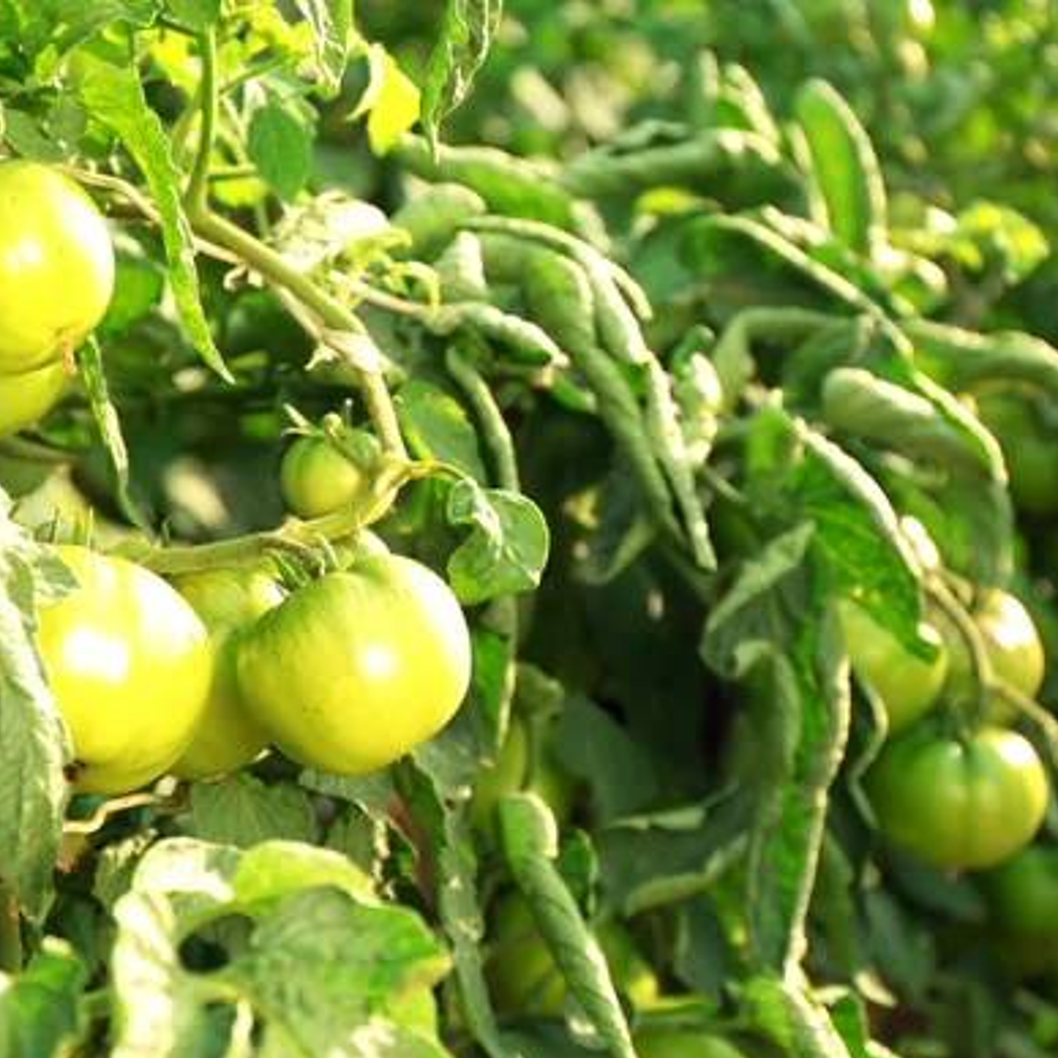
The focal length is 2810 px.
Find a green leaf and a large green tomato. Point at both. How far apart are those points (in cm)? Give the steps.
Green leaf: at (162, 181), depth ≈ 82.1 cm
Large green tomato: at (124, 672), depth ≈ 78.3 cm
Difference across the image ≈ 14.2 cm
Depth difference = 82.1 - 78.3 = 3.8 cm
Distance = √(difference across the image² + depth difference²) = √(14.2² + 3.8²) = 14.7 cm
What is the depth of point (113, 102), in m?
0.831
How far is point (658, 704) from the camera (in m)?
1.206
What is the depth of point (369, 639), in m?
0.812
